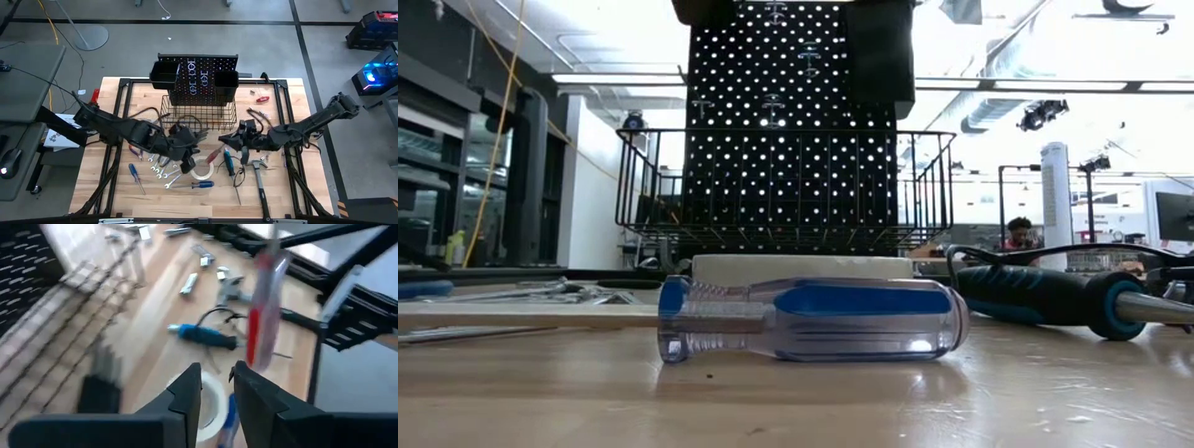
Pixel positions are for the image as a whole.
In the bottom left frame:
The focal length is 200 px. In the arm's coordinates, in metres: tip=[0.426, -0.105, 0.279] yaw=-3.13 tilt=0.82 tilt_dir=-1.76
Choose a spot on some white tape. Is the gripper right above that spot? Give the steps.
White tape: pixel (213, 407)
Spot straight below the gripper: (173, 416)
Gap right in the picture ≈ 0.073 m
Gap up in the picture ≈ 0.017 m
Picture right, in the arm's axes = (cos(yaw), sin(yaw)) = (cos(-3.13), sin(-3.13)) = (-1.000, -0.012)
Picture up, in the arm's axes = (-sin(yaw), cos(yaw)) = (0.012, -1.000)
Move = gap right × picture right + gap up × picture up = 0.073 × (-1.000, -0.012) + 0.017 × (0.012, -1.000) = (-0.073, -0.018) m
New position = tip + move = (0.426, -0.105) + (-0.073, -0.018) = (0.353, -0.123) m
Distance to move = √((-0.073)² + (-0.018)²) = 0.075 m
Lined up (within 0.02 m)? 0.075 ≥ 0.02, so no
